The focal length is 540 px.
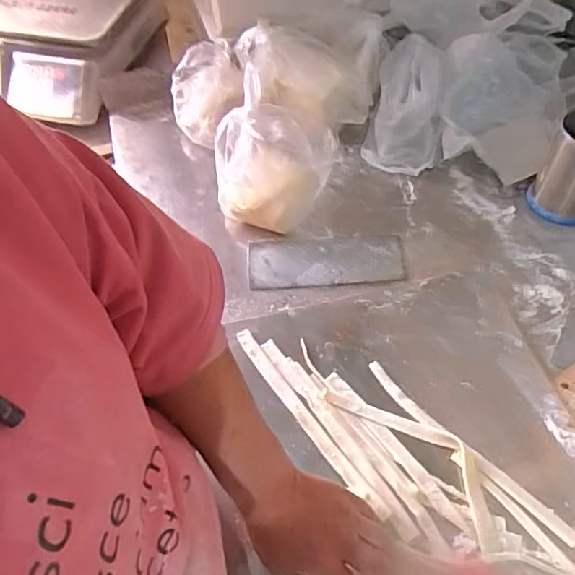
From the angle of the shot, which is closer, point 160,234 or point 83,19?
point 160,234

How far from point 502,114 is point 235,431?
60.9 cm

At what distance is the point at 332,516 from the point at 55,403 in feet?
0.901

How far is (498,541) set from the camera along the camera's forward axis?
0.479m

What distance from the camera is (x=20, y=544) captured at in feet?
0.641

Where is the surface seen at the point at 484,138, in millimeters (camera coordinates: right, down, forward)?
(284, -215, 780)

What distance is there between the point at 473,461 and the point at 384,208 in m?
0.358

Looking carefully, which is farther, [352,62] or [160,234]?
[352,62]

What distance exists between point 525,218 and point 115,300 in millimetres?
600

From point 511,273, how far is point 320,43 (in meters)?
0.406

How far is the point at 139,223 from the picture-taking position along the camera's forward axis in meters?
0.348

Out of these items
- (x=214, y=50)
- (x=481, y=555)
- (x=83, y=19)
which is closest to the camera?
(x=481, y=555)

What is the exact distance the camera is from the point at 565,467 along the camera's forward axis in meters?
0.517

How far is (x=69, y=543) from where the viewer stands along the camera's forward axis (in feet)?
0.696

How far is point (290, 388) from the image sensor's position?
573 millimetres

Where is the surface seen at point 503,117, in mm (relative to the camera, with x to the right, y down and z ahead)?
(308, -243, 773)

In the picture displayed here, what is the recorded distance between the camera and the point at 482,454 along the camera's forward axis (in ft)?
1.720

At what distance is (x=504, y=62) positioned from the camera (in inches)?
30.24

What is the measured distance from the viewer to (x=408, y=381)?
0.580 metres

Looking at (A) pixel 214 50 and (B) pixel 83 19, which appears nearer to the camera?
(A) pixel 214 50

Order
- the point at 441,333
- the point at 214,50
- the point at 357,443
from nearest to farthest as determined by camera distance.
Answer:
the point at 357,443 < the point at 441,333 < the point at 214,50

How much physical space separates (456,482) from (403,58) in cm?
58.8

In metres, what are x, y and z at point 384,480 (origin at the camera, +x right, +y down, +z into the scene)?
(0.093, 0.185, 0.513)
